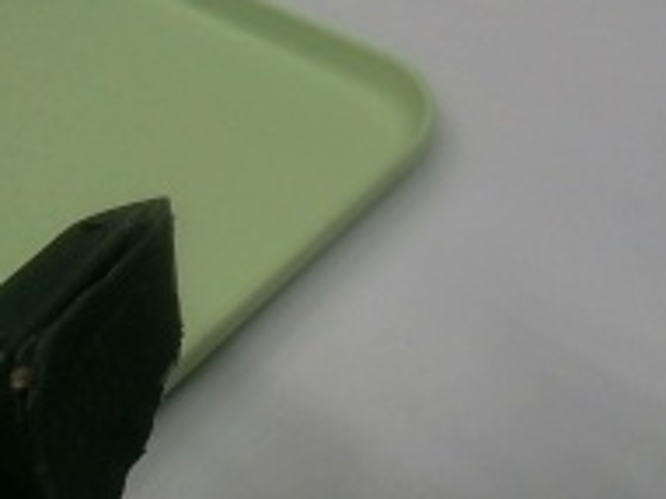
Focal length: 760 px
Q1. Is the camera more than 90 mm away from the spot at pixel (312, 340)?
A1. yep

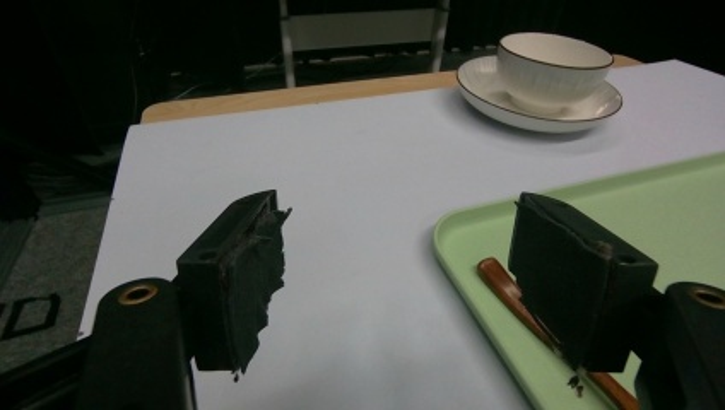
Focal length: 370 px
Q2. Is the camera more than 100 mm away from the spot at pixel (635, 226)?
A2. yep

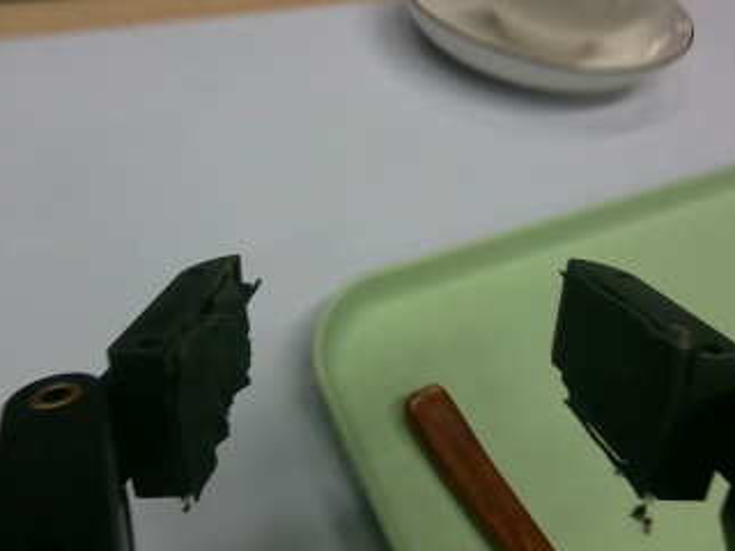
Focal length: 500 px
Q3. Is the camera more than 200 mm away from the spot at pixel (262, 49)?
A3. yep

